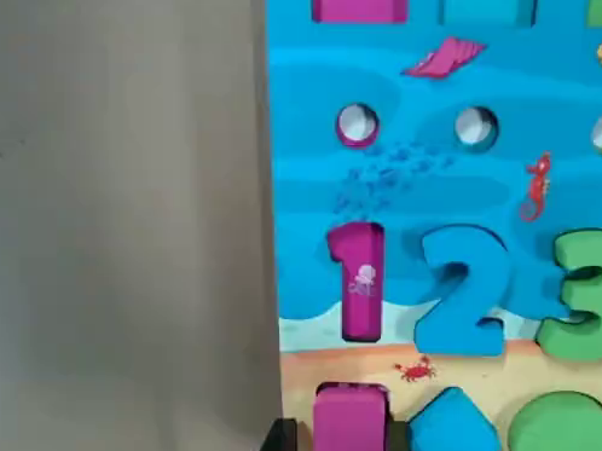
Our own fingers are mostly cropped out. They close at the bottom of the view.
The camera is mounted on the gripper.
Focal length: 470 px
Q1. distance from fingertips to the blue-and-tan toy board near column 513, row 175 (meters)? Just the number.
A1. 0.10

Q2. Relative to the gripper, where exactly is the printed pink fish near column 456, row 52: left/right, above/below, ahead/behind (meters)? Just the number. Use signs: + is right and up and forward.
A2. 0.03, 0.11, -0.03

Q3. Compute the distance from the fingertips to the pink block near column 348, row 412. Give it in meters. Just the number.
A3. 0.02

